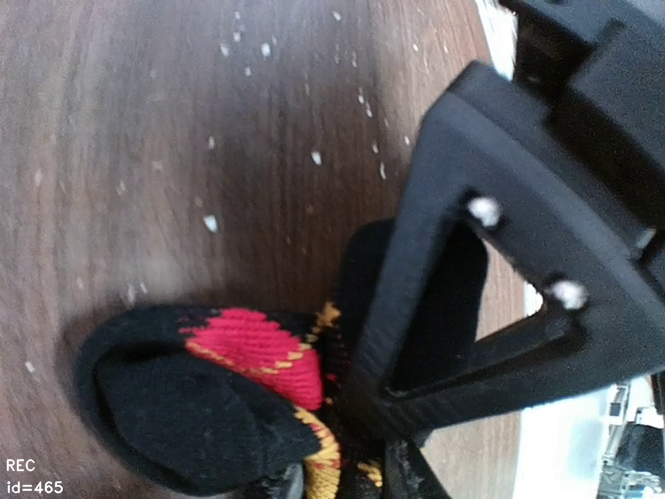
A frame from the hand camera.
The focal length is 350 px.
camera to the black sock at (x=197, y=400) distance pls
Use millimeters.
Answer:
Approximately 63 mm.
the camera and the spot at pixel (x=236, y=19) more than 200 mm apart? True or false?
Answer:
False.
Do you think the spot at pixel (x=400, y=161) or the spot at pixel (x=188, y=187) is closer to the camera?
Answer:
The spot at pixel (x=188, y=187).
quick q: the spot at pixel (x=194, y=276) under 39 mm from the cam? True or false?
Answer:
False.
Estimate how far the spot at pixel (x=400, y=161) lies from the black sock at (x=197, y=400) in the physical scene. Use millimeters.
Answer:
Approximately 113 mm.
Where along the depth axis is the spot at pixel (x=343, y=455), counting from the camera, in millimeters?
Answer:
Approximately 81 mm.
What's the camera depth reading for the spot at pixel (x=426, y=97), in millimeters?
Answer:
Approximately 154 mm.
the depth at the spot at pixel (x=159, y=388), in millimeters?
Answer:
Approximately 62 mm.
